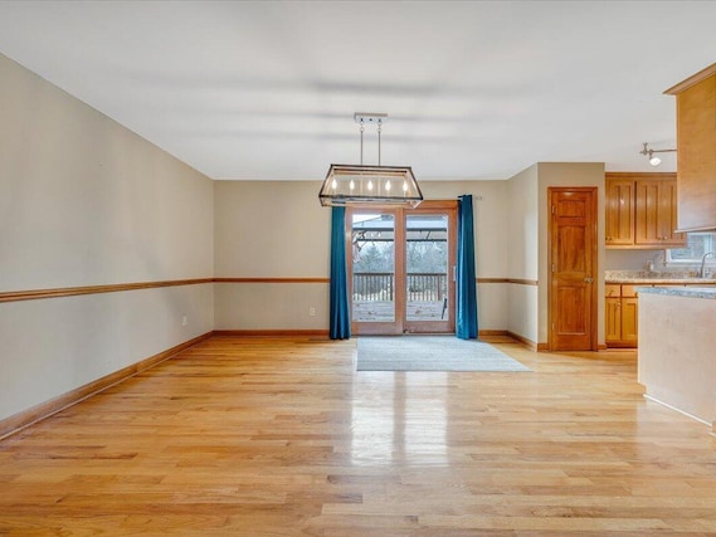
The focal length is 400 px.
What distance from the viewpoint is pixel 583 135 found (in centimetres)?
419

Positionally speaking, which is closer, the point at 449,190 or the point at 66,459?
the point at 66,459

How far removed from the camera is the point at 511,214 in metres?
6.31

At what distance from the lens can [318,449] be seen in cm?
249

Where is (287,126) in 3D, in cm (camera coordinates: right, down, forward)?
(-68, -138, 391)

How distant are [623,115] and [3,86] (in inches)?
191

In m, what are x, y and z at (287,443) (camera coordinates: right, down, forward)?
(-0.45, 1.12, 2.58)

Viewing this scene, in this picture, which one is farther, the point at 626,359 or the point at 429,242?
the point at 429,242

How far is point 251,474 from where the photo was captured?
7.22 ft

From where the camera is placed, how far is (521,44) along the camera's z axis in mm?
2484

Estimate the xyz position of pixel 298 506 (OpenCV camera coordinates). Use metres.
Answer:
(-0.28, 1.13, 1.92)

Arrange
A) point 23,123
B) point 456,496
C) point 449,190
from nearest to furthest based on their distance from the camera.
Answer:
point 456,496, point 23,123, point 449,190

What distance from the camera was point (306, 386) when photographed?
379cm

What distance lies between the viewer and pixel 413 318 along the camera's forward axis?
6598 mm

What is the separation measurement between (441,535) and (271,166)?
4854 mm

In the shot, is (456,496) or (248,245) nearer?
(456,496)

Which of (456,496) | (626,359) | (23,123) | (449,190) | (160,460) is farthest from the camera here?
(449,190)

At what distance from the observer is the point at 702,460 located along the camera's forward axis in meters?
2.34

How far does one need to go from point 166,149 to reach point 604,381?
5.36 metres

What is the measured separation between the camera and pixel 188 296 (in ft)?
18.1

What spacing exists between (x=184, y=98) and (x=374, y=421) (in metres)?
2.96

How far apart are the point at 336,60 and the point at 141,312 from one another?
129 inches

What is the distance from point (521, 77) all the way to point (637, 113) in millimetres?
1504
